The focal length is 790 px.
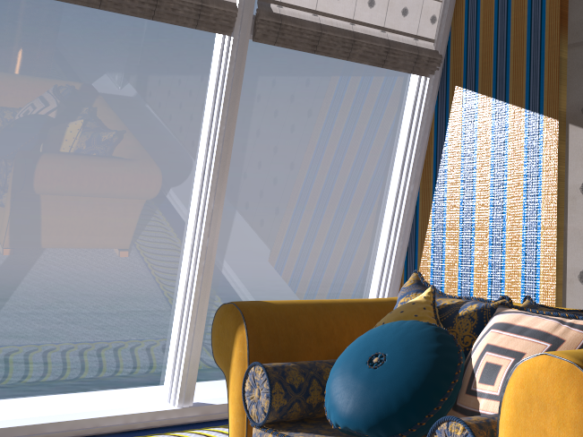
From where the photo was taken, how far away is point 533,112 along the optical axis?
4436 mm

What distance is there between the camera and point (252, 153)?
28.7 m

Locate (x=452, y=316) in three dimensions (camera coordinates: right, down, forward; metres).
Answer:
(0.56, 0.34, 2.74)

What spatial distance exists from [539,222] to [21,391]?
78.9ft

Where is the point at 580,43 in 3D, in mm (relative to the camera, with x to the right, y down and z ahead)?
(1573, -955, 4218)

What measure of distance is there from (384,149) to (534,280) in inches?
1028

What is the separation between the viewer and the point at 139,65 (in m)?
27.2

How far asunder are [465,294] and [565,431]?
3.24m

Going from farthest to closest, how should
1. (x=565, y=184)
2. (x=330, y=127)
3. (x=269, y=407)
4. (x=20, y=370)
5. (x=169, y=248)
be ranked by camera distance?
(x=330, y=127), (x=169, y=248), (x=20, y=370), (x=565, y=184), (x=269, y=407)

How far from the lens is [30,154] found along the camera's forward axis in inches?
998

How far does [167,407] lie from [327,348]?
1.92m

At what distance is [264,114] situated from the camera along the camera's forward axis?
1138 inches

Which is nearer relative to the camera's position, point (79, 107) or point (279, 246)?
point (79, 107)

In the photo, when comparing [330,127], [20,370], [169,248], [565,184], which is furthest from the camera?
[330,127]

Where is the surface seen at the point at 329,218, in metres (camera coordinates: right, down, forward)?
(1.41, 0.02, 29.67)

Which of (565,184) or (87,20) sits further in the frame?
(87,20)

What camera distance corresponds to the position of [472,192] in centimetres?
481

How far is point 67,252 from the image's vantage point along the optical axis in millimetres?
25980

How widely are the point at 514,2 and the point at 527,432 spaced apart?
11.4 ft

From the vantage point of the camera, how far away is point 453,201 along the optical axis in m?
4.95

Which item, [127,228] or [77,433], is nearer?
[77,433]

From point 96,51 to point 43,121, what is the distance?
3.00 m

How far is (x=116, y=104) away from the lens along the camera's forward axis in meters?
26.8
